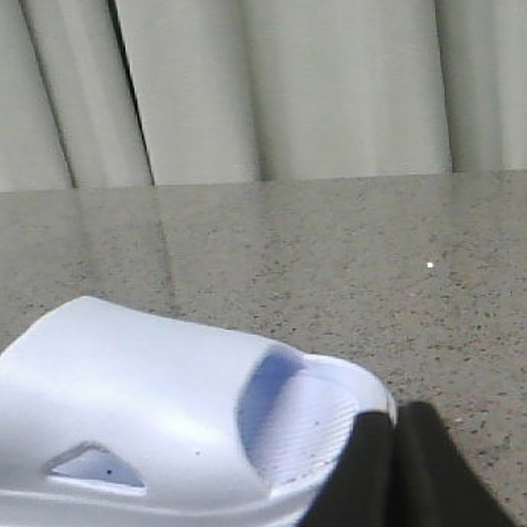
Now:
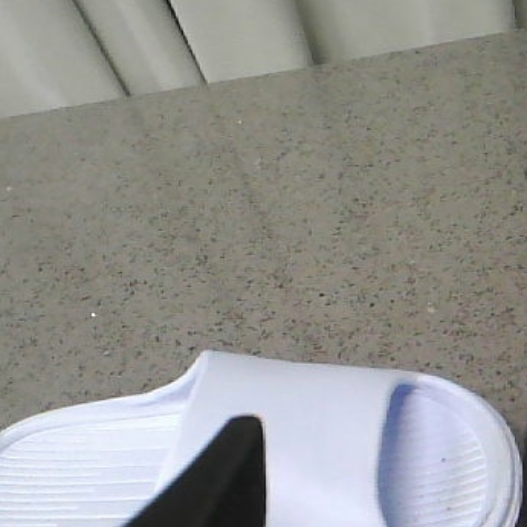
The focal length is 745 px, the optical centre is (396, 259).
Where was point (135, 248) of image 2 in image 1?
[40, 282]
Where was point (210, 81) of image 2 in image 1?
[158, 184]
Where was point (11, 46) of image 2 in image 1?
out of view
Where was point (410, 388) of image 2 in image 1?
[295, 368]
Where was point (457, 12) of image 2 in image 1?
[400, 150]
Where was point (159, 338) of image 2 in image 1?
hidden
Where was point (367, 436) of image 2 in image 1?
[238, 370]
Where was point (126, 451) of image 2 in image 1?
out of view
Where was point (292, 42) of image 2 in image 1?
[245, 156]
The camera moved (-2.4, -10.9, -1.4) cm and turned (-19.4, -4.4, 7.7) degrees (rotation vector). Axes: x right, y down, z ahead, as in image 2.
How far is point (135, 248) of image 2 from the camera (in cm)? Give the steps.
Same point in image 1: (40, 282)
Lens distortion: small
With the camera's turn undone = (40, 282) rotated by (19.4, 4.4, -7.7) degrees = (86, 72)
Shift in y = 72 − 248 = -176 px
Pixels from centre = 72 − 259 = -187 px
Depth = (focal length × move down − pixels from centre × move ahead) / shift = (745 × (-10.9) − (-187) × (-1.4)) / (-176) = (-8120.5 − 261.8) / (-176) = -8382.3 / (-176) = 47.6 cm
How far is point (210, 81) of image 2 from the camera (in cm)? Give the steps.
Same point in image 1: (158, 184)
Lens distortion: small
With the camera's turn undone = (158, 184) rotated by (19.4, 4.4, -7.7) degrees = (176, -52)
Shift in y = -52 − 81 = -133 px
Pixels from centre = -52 − 259 = -311 px
Depth = (focal length × move down − pixels from centre × move ahead) / shift = (745 × (-10.9) − (-311) × (-1.4)) / (-133) = (-8120.5 − 435.4) / (-133) = -8555.9 / (-133) = 64.3 cm
